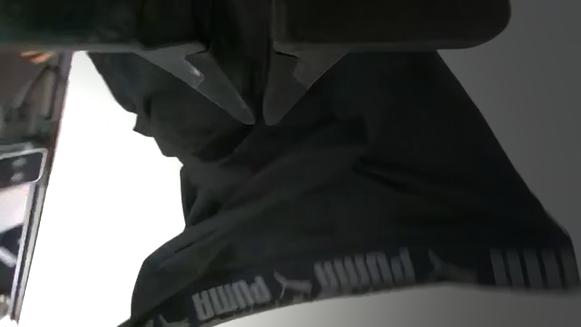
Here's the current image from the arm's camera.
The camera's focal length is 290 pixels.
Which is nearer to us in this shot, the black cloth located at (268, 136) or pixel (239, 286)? The black cloth located at (268, 136)
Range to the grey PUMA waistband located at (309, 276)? ~249 mm
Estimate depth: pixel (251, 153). ~223 mm
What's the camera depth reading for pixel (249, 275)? ~265 mm
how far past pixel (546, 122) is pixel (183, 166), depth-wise ~83 mm
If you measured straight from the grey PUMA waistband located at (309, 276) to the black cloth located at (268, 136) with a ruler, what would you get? ~125 mm
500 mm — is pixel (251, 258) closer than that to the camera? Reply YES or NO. YES
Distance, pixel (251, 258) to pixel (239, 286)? ~33 mm
